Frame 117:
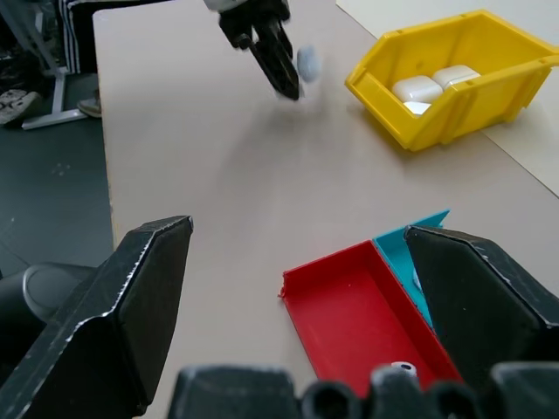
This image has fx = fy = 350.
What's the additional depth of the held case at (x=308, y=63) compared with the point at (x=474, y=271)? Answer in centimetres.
approx. 28.2 centimeters
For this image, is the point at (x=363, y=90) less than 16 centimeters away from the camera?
no
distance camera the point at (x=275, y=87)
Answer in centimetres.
approx. 35.0 centimeters
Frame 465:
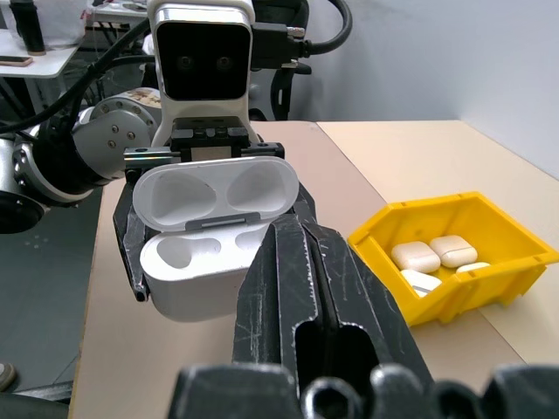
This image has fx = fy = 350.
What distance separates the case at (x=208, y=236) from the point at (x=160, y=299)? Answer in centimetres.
approx. 2.7 centimeters
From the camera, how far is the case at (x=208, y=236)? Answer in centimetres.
approx. 12.5 centimeters
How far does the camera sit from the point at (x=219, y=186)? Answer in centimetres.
approx. 13.3 centimeters
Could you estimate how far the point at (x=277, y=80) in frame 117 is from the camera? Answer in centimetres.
approx. 33.9 centimeters
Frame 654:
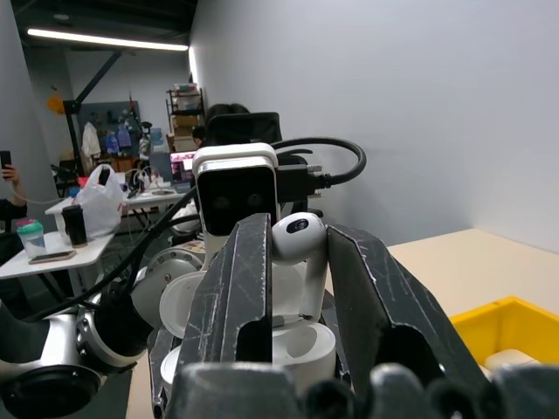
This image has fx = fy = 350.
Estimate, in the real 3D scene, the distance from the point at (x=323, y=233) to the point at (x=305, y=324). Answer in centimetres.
approx. 3.4 centimeters
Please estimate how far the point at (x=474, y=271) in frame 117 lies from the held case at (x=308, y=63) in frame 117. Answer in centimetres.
approx. 32.5 centimeters
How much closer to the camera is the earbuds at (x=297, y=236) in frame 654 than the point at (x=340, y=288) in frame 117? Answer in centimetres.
15.3 centimeters
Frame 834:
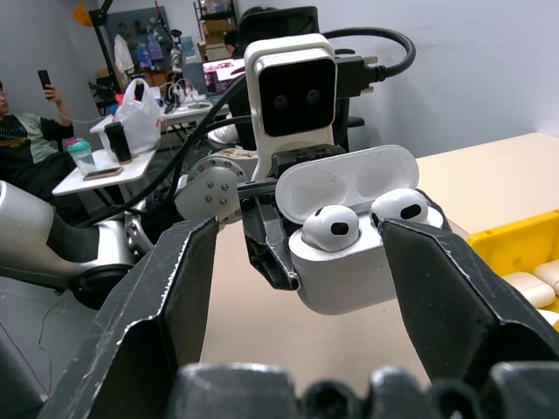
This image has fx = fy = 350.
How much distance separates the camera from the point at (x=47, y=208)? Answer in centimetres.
approx. 27.8 centimeters
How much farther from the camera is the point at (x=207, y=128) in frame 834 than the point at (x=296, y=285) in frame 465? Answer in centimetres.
18.4 centimeters
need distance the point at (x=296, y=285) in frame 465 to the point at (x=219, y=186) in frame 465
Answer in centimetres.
approx. 7.7 centimeters
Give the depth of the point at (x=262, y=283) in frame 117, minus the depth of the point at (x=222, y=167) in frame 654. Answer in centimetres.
8.4 centimeters
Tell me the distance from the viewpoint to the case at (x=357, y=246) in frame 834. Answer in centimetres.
approx. 11.5 centimeters
